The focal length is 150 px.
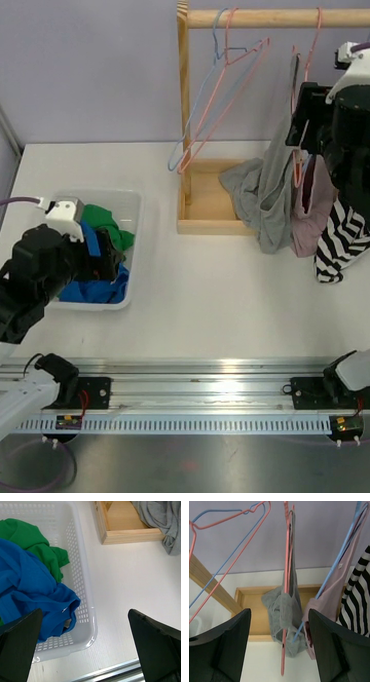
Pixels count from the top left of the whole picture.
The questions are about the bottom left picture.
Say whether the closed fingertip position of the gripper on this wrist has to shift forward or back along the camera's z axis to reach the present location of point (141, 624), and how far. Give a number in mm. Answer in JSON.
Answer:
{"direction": "back", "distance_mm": 34}

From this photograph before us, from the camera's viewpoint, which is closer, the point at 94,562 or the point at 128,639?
the point at 128,639

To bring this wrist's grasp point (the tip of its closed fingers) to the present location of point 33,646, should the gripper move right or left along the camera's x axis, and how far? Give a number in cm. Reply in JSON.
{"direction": "left", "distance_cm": 4.4}

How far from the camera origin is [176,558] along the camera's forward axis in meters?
0.506

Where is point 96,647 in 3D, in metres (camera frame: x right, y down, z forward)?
(0.016, 0.148, 0.386)

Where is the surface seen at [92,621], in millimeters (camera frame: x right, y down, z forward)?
(5, 60, 295)

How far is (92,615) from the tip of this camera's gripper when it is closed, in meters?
0.152

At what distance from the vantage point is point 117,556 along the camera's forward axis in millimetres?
458

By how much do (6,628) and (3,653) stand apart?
0.016m

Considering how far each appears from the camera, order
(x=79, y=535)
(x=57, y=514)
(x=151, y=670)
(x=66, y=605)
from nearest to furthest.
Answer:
1. (x=151, y=670)
2. (x=66, y=605)
3. (x=79, y=535)
4. (x=57, y=514)

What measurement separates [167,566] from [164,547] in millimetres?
68

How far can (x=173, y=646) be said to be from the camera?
0.239ft

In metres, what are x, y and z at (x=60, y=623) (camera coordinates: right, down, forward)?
(-0.065, 0.070, 0.318)

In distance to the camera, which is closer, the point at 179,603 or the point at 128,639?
the point at 128,639

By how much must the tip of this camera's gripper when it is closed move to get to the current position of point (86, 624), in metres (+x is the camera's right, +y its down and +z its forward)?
(-0.004, 0.049, 0.159)

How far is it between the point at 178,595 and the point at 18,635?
50.4cm

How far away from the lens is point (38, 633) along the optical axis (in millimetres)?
133

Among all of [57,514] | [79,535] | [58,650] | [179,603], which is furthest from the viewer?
[179,603]

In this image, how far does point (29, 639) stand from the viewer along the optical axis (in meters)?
0.113

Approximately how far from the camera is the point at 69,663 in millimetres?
364

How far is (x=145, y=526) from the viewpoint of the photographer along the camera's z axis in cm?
50.2

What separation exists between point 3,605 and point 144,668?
0.253 meters

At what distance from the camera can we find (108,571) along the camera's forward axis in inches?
17.38

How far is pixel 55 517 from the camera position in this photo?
375mm

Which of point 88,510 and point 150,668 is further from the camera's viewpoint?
point 88,510

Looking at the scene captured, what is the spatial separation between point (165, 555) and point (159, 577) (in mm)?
87

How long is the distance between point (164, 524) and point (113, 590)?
10.15 inches
